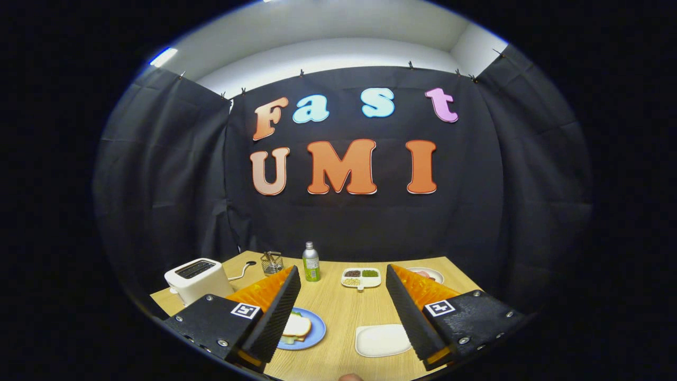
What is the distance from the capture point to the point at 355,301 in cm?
47.3

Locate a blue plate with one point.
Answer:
(317, 333)

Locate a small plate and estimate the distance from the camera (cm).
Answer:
(431, 274), 57.0 cm

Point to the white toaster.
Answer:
[198,278]

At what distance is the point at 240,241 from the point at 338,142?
3.354 ft

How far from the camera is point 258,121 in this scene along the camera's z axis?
0.975 meters

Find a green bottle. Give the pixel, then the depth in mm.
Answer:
(311,262), 603 mm

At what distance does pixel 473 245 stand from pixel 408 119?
89.1cm

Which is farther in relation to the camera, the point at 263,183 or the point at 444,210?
the point at 263,183

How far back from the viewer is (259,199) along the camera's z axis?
1.015 m

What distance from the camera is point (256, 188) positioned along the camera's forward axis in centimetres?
101.7

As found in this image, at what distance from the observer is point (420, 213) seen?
820 mm

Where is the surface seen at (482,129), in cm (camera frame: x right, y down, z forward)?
(83.0, -46.6, 70.4)

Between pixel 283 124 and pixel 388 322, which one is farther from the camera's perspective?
pixel 283 124

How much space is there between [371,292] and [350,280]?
106 millimetres

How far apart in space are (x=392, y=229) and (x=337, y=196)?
1.129 ft

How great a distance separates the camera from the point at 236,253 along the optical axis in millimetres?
1043

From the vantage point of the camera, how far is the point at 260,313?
6.4 centimetres

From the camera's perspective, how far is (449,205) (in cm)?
78.8

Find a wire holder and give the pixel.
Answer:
(271, 262)

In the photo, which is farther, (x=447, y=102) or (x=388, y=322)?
(x=447, y=102)

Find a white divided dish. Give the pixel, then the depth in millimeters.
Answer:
[361, 277], 621 millimeters

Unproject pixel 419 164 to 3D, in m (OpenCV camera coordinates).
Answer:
(0.381, -0.189, 0.804)
